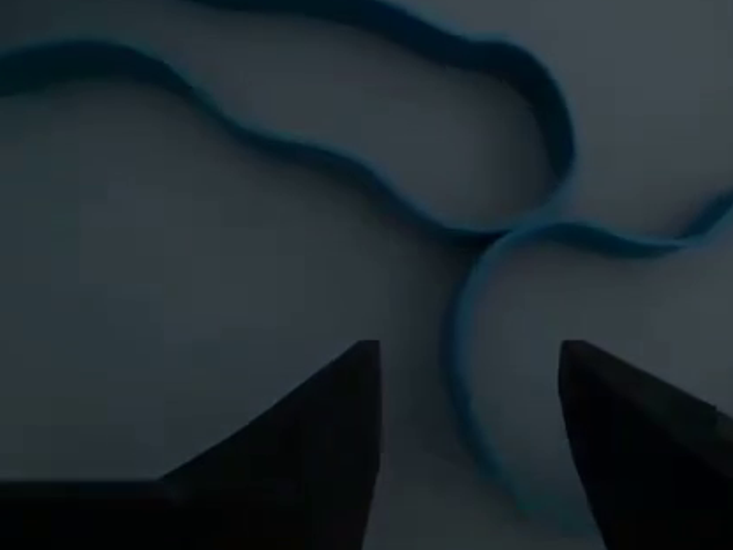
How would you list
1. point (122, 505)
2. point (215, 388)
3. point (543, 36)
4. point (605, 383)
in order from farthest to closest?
point (543, 36) → point (215, 388) → point (605, 383) → point (122, 505)

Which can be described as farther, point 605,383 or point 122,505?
point 605,383

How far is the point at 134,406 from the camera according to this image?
128mm

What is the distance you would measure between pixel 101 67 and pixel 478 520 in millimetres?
135

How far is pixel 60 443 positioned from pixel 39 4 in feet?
0.324

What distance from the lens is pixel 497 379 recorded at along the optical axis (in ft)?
0.448

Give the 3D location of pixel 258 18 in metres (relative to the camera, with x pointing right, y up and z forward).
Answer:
(-0.026, 0.063, 0.143)

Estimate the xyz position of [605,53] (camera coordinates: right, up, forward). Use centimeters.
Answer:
(6.6, 6.1, 15.2)

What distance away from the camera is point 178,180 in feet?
0.445

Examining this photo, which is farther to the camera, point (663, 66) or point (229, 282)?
point (663, 66)

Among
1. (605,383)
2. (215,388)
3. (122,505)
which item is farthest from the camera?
(215,388)

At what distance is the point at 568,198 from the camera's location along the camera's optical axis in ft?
0.469

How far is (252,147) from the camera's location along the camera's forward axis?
0.136 m

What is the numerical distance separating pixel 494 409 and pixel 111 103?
0.114 metres

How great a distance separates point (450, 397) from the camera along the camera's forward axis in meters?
0.133

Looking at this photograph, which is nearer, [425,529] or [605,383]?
[605,383]

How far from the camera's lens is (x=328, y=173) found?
0.456 feet

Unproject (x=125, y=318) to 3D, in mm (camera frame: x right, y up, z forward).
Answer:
(-52, -9, 130)

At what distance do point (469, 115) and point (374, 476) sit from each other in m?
0.093

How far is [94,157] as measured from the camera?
5.30 inches

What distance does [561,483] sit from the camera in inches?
5.30

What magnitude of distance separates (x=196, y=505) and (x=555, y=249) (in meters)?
0.123
